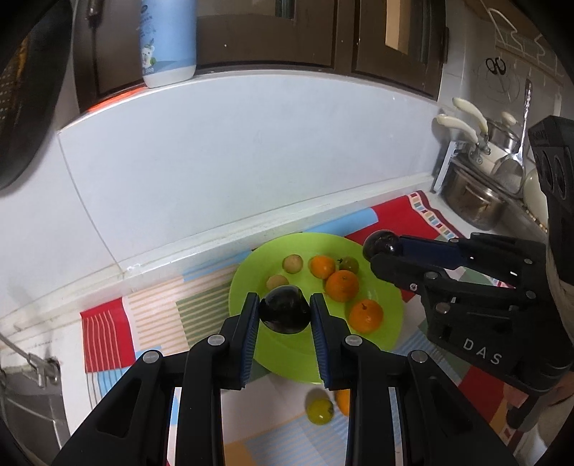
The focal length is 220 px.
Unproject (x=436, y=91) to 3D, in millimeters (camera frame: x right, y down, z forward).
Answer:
(413, -413, 384)

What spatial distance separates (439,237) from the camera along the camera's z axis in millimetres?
374

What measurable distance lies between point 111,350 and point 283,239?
0.296m

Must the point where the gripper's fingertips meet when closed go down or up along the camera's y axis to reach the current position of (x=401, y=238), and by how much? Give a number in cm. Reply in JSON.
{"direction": "up", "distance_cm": 3.8}

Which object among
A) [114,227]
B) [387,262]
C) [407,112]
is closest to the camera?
[387,262]

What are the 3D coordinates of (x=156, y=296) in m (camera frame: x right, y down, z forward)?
(-0.171, 0.072, 0.254)

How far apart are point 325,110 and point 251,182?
136 mm

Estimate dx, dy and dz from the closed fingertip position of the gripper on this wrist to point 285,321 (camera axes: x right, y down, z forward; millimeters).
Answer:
(1, 4, -25)

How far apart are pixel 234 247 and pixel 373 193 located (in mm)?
274

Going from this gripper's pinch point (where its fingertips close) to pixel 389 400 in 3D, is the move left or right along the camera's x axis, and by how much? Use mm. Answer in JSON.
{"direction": "right", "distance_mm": 31}

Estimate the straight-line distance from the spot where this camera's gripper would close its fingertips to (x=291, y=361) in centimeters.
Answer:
11.5

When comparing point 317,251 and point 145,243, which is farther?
point 317,251

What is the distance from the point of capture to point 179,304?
25.8 centimetres

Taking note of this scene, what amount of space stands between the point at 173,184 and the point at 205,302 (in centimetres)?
15.1

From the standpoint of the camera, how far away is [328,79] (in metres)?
0.212

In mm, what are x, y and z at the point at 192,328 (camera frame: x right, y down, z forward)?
(-112, 103, 238)

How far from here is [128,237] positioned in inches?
8.66

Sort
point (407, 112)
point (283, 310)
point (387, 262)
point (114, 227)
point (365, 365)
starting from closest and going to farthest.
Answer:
1. point (365, 365)
2. point (283, 310)
3. point (387, 262)
4. point (114, 227)
5. point (407, 112)

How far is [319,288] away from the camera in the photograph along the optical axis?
28.4 centimetres

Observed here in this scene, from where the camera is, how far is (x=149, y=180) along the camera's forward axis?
0.196 metres

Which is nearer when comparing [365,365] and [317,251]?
[365,365]

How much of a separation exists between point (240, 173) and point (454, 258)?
234 mm

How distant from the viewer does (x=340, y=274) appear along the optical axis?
261 mm

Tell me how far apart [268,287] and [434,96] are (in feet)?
2.101

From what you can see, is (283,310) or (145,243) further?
(145,243)

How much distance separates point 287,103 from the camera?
0.215 meters

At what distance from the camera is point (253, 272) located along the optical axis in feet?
0.931
